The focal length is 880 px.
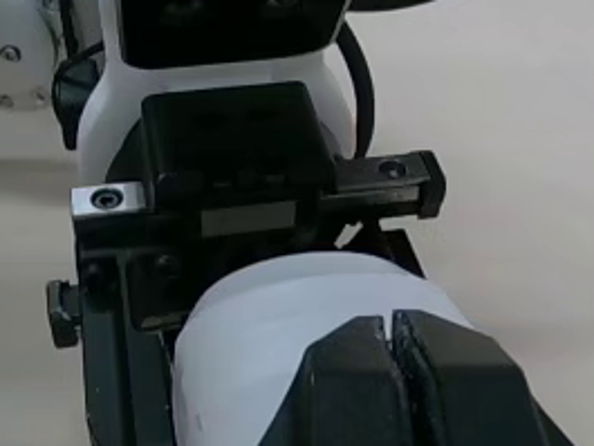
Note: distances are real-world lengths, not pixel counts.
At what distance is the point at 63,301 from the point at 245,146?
0.159 ft

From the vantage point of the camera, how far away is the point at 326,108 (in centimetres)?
18.6

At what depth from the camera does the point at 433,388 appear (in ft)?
0.24

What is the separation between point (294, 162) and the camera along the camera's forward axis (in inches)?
6.61

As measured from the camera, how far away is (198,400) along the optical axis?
0.12 meters

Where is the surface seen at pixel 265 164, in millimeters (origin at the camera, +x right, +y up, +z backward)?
(-6, 11, -167)

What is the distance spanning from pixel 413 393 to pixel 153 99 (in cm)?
10.9

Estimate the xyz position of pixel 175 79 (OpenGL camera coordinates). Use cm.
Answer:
(-2.3, 2.7, -16.8)

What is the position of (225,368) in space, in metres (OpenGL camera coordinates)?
(-0.010, -0.020, -0.118)

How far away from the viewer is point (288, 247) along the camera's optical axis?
0.18 metres

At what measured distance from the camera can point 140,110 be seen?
0.18m

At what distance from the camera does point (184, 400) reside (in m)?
0.12

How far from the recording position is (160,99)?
0.561ft

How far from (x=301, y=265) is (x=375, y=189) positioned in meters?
0.05

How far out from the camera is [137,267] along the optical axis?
0.560 feet
